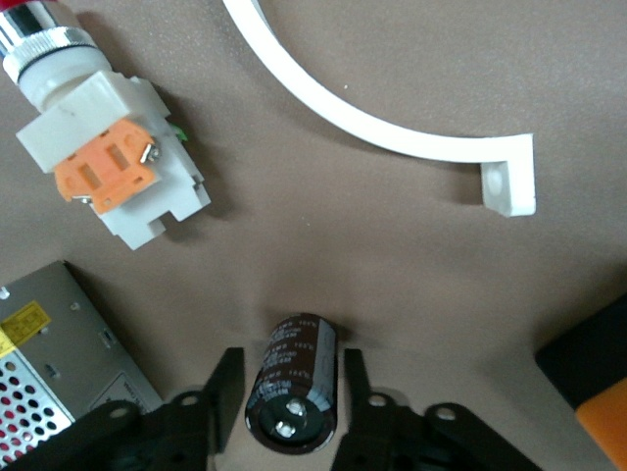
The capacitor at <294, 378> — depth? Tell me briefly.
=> The distance from the camera to the capacitor at <294, 378> is 0.120 meters.
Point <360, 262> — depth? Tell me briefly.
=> The distance from the camera to point <360, 262> is 0.151 meters.
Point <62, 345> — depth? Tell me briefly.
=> The distance from the camera to point <62, 345> is 0.141 meters.
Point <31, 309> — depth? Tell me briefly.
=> The distance from the camera to point <31, 309> is 0.137 meters.
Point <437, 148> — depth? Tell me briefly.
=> The distance from the camera to point <437, 148> is 0.112 meters.
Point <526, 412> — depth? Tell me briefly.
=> The distance from the camera to point <526, 412> is 0.167 meters.
